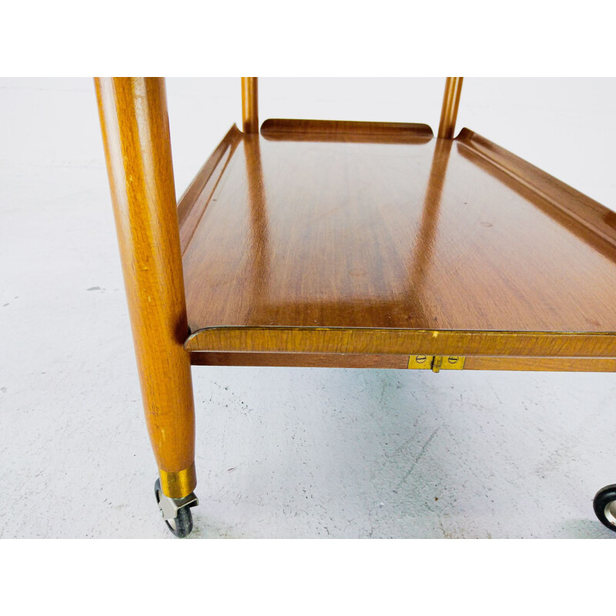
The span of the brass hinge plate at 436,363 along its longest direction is 4.1 centimeters.
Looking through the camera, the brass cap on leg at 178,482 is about 64.0 centimeters away.
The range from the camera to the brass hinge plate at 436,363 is 60.7 centimeters.
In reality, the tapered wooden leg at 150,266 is 3.8 centimeters wide.
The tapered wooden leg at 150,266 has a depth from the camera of 53.4 centimeters.
